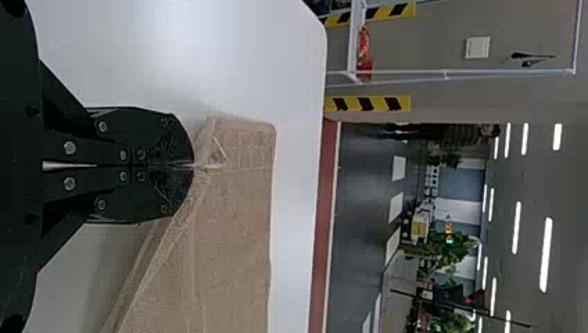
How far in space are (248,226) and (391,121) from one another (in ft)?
8.082

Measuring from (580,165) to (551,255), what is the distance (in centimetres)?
166.6

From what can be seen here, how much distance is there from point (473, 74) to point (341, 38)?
0.914 meters

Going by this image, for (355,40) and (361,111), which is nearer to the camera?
(355,40)

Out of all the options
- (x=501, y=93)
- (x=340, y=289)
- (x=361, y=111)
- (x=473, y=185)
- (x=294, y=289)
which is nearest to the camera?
(x=294, y=289)

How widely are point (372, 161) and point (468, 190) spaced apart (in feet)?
35.982

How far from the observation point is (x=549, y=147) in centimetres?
538.7

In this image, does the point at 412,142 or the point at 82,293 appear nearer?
the point at 82,293

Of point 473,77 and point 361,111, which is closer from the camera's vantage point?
point 473,77

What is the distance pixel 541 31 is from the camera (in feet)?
5.453

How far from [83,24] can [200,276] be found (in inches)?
10.60

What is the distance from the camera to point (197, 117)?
35.0 centimetres

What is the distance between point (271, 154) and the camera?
0.456m

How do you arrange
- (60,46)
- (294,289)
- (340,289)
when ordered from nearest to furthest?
(60,46), (294,289), (340,289)

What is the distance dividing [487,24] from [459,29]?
14.7 cm

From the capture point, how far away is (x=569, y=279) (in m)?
4.147

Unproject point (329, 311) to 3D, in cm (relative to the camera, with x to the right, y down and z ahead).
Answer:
(40.7, 169.3, 346.1)

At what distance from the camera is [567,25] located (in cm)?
161.1

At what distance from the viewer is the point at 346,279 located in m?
3.959

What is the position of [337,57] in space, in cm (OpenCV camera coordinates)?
(32.0, -79.1, 220.4)

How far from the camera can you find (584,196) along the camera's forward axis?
3.923 metres

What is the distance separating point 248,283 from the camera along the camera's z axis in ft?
1.412

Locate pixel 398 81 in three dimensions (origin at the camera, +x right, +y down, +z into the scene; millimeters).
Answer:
(670, -539, 1921)
